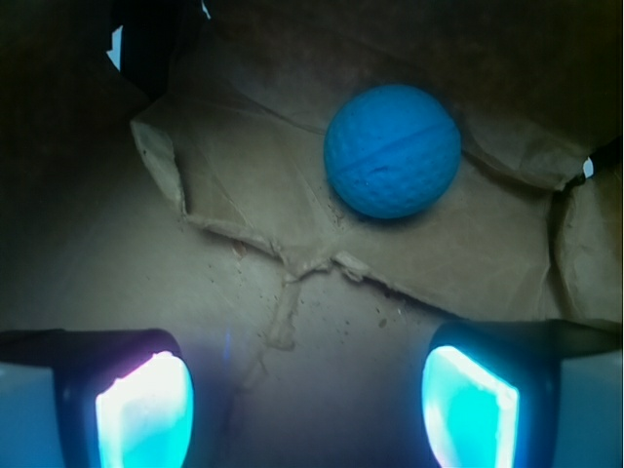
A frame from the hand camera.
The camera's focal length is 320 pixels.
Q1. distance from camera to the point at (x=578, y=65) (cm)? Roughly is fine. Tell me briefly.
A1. Maybe 9 centimeters.

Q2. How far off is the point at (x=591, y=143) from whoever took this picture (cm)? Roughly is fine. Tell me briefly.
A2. About 10 centimeters from the camera.

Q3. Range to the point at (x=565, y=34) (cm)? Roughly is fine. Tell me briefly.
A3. Close to 8 centimeters.

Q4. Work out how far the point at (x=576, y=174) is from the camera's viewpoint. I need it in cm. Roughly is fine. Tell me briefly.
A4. Around 11 centimeters.

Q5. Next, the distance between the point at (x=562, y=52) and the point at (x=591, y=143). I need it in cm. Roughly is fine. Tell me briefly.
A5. About 4 centimeters apart.

